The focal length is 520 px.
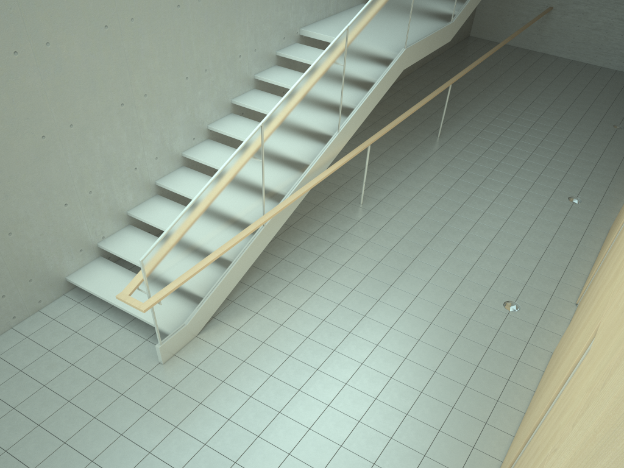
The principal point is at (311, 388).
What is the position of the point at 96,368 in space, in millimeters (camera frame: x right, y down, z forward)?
(-2039, -195, 4901)

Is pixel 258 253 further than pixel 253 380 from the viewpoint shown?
Yes

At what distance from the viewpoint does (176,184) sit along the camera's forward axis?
594 cm

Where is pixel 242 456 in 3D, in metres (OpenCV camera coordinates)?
(-0.58, 0.56, 4.35)

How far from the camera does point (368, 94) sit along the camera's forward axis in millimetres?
6153

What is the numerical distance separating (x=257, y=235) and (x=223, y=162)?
1.28 meters

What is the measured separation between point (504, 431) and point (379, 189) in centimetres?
432

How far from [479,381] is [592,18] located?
10861mm

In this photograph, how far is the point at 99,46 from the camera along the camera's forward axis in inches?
184

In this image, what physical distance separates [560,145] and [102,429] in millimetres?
8574

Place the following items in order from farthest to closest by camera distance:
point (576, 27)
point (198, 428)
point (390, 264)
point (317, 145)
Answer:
point (576, 27) > point (390, 264) > point (317, 145) > point (198, 428)

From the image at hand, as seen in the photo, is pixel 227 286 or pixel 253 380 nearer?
pixel 253 380

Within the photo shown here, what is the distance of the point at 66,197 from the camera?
5.07 metres

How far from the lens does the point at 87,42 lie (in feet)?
15.0

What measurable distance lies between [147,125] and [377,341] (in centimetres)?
337

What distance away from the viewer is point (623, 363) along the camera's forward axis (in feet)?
4.91

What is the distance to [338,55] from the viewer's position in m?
5.25

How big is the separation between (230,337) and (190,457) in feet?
4.78

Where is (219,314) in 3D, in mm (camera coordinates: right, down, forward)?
(-980, -794, 5494)

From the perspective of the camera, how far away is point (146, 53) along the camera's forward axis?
5.13 metres

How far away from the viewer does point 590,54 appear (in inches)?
453

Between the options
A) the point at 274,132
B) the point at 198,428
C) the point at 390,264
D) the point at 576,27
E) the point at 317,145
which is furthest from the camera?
the point at 576,27

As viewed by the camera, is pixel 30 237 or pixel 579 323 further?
pixel 30 237
